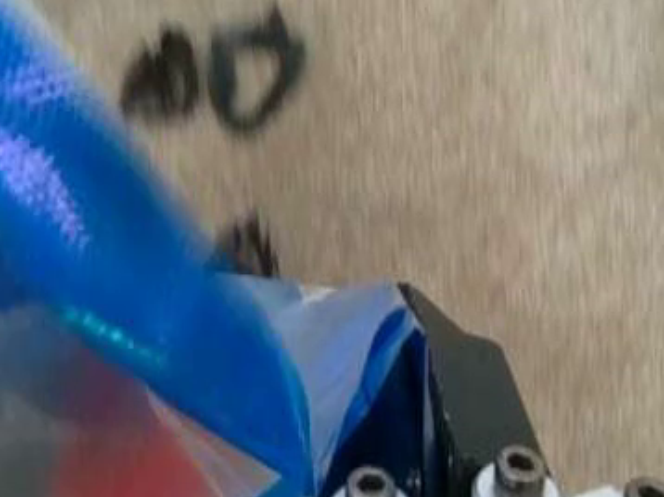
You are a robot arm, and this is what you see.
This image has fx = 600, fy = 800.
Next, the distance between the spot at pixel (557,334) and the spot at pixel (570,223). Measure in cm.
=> 5.0
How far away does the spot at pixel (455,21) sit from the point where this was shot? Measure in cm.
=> 39.0
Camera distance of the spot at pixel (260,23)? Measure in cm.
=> 41.8
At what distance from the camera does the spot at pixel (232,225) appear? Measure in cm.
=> 37.0
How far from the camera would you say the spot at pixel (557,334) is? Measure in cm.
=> 31.0
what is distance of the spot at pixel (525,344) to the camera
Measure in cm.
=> 31.1
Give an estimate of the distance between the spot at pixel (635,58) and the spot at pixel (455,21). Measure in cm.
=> 10.7
